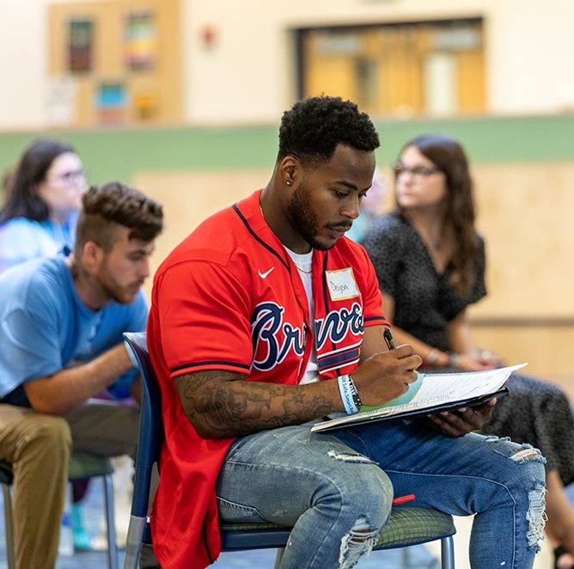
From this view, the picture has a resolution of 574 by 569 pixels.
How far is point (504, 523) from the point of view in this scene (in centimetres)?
348

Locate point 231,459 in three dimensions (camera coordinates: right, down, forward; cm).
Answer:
(-9, 28, 333)

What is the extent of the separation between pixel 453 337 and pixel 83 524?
1336 mm

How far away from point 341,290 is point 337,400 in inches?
18.5

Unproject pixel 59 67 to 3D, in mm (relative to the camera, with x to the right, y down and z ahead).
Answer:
(-1928, -1841, 17562)

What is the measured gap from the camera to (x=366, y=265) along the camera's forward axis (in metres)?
3.98

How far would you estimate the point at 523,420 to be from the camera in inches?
197

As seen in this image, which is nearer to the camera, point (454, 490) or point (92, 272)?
point (454, 490)

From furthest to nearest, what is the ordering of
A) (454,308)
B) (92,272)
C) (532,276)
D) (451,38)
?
(451,38) > (532,276) > (454,308) > (92,272)

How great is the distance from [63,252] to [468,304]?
52.6 inches

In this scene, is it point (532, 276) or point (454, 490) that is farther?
point (532, 276)

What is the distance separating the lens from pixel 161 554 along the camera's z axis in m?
3.39

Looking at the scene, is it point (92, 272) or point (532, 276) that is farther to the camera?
point (532, 276)

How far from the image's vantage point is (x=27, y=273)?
460 cm

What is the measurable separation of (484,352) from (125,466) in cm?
143

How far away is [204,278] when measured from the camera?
10.9 feet

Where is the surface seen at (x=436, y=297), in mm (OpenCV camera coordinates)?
(413, 37, 5699)

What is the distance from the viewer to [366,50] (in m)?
16.8

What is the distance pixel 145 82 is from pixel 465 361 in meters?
12.0

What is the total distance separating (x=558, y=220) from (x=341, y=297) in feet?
25.3

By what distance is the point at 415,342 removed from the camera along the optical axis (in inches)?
213

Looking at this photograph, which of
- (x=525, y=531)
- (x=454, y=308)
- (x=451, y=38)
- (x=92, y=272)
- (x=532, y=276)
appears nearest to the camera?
(x=525, y=531)

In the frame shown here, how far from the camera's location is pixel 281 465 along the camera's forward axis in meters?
3.22
